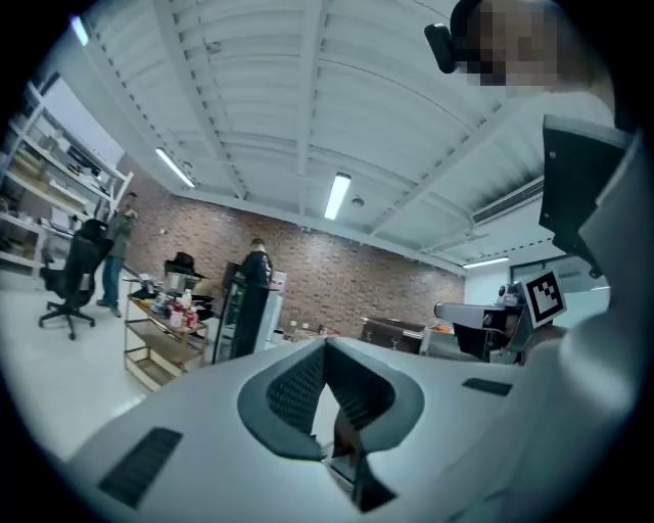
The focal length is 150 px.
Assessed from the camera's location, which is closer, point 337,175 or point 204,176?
point 337,175

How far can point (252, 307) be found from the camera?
5.066ft

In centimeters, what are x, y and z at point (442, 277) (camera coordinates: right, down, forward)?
(396.8, 62.7, 459.1)

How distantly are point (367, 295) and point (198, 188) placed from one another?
6.520 metres

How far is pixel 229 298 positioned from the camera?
150.9 cm

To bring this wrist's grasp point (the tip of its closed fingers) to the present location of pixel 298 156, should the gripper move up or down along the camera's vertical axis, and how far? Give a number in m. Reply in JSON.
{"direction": "up", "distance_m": 1.776}

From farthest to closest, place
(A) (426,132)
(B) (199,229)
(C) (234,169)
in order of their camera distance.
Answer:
(B) (199,229) > (C) (234,169) > (A) (426,132)

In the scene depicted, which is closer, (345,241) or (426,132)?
(426,132)

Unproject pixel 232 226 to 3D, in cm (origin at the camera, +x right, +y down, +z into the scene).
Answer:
(-285.4, -98.7, 409.4)

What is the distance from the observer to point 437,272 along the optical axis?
4603mm

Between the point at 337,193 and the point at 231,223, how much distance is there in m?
3.444

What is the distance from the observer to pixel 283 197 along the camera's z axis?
13.637 feet

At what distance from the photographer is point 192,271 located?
236.6cm

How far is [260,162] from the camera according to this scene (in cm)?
293.2

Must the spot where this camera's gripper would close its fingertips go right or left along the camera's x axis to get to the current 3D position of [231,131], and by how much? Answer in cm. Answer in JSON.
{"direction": "left", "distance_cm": 184.6}

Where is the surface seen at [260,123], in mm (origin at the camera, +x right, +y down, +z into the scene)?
(-1144, -2289, 1942)

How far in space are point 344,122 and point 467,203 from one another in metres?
2.585

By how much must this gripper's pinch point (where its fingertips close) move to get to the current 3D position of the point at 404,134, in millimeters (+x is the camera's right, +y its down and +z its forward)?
(1039, -1787, 1538)

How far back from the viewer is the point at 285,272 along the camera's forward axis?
4.029m

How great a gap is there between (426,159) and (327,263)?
3.237 meters

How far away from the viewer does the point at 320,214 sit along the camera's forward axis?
4391 millimetres

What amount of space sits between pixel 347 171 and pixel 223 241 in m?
3.866

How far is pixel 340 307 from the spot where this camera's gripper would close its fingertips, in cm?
411.7

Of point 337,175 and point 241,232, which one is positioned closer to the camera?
point 337,175

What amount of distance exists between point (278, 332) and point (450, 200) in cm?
460.9

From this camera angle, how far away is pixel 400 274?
173.63 inches

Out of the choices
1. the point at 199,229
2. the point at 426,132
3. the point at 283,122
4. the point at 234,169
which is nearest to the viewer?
the point at 426,132
